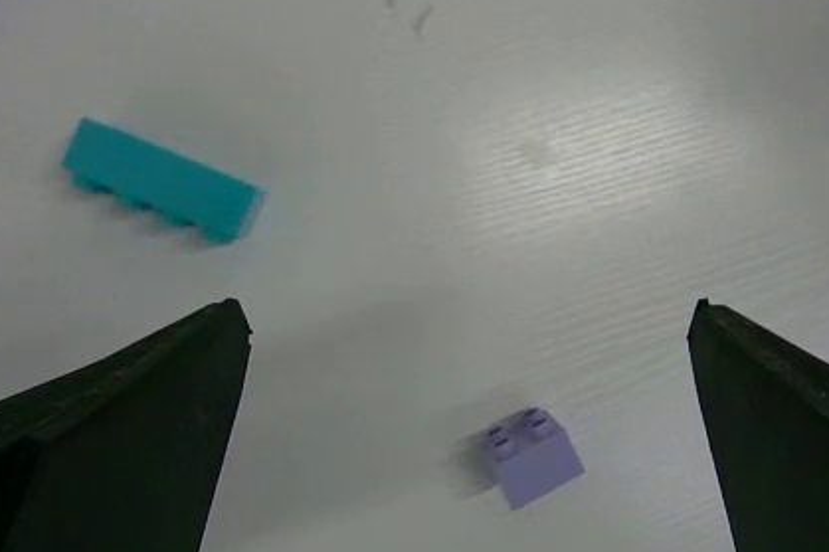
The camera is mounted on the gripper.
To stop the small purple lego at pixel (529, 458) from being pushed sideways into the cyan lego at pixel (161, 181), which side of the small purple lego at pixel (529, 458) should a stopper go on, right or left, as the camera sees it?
left
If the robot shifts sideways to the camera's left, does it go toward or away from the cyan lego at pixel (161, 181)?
toward
